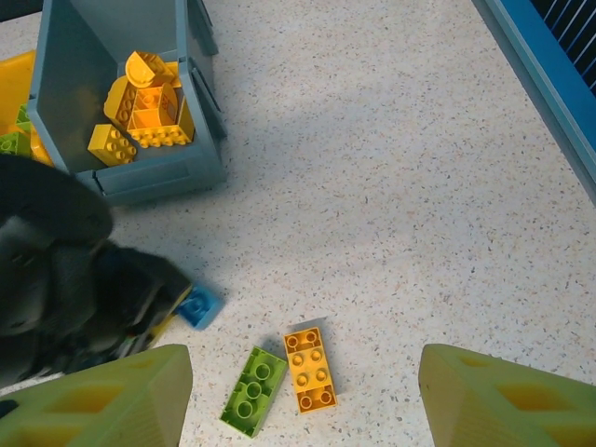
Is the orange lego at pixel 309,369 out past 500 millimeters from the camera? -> No
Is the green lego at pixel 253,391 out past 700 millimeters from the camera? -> No
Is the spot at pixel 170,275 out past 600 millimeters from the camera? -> No
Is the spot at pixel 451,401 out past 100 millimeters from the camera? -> No
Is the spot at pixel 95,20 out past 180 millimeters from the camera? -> Yes
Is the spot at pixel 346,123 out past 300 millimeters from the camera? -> Yes
